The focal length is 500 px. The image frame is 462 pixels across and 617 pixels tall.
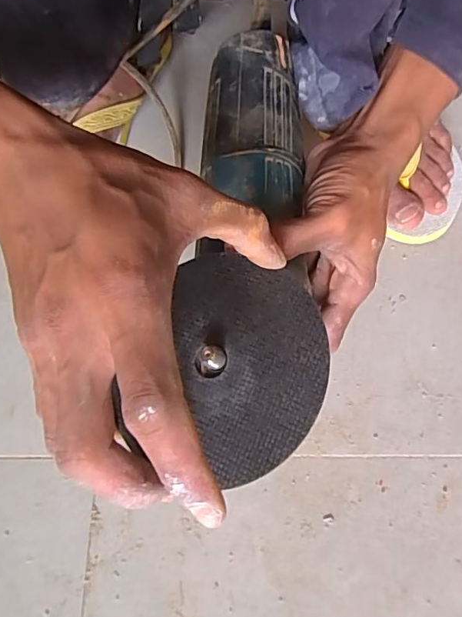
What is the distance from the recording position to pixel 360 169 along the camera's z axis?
0.827ft

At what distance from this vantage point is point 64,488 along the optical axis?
355 mm

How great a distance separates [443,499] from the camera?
35.0 cm

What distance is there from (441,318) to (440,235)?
0.071 m

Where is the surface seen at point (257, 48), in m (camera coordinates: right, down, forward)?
(0.016, -0.167, 0.301)

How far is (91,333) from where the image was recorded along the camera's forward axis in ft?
0.557

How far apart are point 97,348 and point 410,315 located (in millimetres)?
290

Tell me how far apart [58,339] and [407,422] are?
278mm

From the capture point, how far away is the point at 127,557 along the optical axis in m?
0.345

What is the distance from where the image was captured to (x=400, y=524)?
1.135 ft

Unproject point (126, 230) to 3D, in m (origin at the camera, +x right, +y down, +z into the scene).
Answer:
(-0.037, -0.028, 0.171)

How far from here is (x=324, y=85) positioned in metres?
0.290

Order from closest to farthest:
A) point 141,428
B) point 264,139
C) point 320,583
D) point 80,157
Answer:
point 141,428
point 80,157
point 264,139
point 320,583

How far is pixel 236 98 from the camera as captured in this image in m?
0.290

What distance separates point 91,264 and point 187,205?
0.047 metres

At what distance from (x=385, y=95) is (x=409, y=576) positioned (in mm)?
300

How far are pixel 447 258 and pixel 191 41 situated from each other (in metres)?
0.333

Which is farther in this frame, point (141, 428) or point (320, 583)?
point (320, 583)

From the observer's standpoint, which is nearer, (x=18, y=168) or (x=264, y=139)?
(x=18, y=168)

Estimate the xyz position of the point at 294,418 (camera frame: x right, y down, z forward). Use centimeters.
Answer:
(2.6, 4.3, 20.5)

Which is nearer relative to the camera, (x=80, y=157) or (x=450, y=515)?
(x=80, y=157)

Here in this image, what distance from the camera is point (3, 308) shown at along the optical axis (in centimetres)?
40.4

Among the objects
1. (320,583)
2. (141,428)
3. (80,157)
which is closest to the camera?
(141,428)
